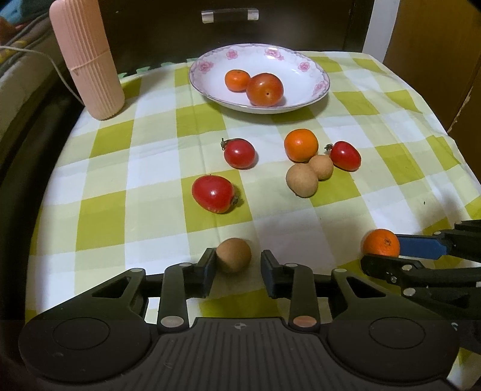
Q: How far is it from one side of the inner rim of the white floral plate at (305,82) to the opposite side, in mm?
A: roughly 174 millimetres
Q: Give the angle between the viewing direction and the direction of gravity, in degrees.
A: roughly 32 deg
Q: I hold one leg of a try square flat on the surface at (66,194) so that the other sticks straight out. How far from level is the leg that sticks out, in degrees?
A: roughly 90 deg
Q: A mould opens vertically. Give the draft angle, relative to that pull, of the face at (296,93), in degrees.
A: roughly 79 deg
